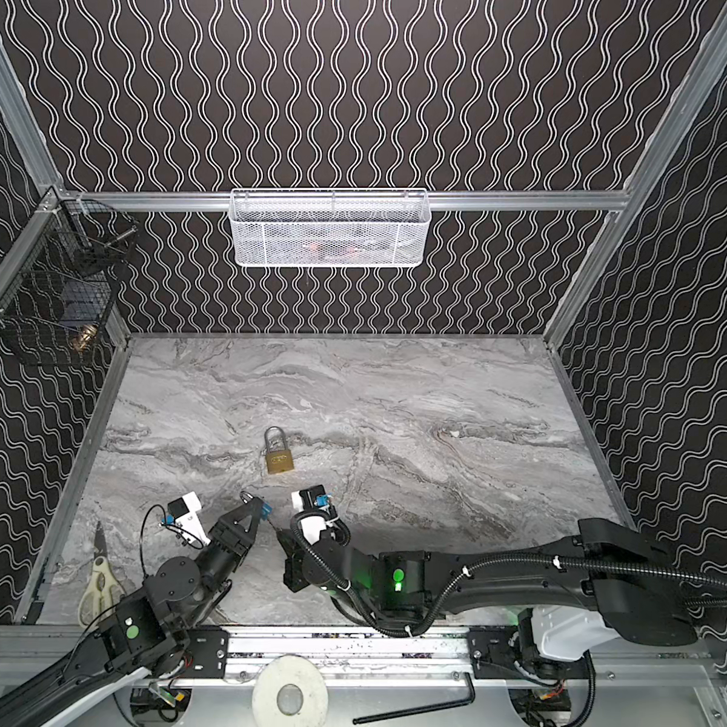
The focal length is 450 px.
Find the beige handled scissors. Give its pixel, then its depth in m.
(104, 590), 0.823 m
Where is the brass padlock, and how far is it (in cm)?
(277, 460), 98.2 cm
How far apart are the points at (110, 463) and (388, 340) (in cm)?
74.5
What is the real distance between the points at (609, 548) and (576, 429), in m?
0.68
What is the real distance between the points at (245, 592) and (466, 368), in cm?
75.2
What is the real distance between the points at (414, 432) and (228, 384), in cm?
46.9
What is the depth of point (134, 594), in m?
0.65
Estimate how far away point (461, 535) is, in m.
0.89
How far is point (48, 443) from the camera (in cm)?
93.0
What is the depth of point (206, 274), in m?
1.13
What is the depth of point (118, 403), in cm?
109.4
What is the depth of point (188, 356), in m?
1.19
